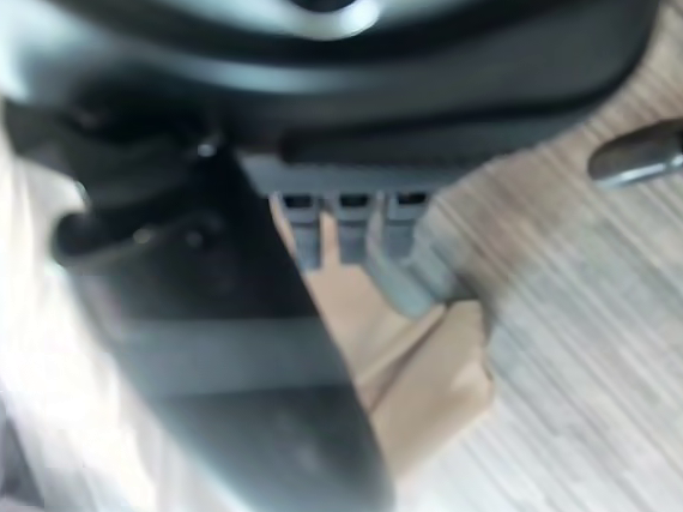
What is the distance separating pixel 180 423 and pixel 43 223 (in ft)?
1.454

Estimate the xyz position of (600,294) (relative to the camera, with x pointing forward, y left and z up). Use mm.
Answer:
(505, -370, -55)

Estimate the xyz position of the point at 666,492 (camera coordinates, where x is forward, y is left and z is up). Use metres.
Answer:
(0.529, -0.509, -0.369)

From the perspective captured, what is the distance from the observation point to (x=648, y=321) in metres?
0.478

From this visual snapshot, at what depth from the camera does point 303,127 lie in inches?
2.43

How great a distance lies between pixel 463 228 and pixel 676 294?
29.0cm

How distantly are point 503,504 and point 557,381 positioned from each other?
1.220 ft

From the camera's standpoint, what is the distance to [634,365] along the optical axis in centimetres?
50.6

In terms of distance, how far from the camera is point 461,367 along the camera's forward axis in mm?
527

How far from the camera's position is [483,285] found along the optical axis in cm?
61.6

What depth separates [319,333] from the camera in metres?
0.072

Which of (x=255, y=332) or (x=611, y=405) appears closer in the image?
(x=255, y=332)

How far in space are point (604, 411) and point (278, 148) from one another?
0.703 metres

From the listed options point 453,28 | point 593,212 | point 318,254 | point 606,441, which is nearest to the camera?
point 453,28

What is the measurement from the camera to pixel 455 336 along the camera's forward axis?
1.825ft

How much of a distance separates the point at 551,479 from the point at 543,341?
0.298 meters

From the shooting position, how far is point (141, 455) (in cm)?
31.4

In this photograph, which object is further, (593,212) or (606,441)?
(606,441)

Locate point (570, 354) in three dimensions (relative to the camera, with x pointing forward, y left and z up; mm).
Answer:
(558, -363, -156)

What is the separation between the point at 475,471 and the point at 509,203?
0.610m

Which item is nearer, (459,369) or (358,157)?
(358,157)

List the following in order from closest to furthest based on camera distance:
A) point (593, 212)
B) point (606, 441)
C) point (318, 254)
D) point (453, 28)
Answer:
point (453, 28) → point (318, 254) → point (593, 212) → point (606, 441)

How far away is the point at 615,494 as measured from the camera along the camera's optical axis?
58.4cm
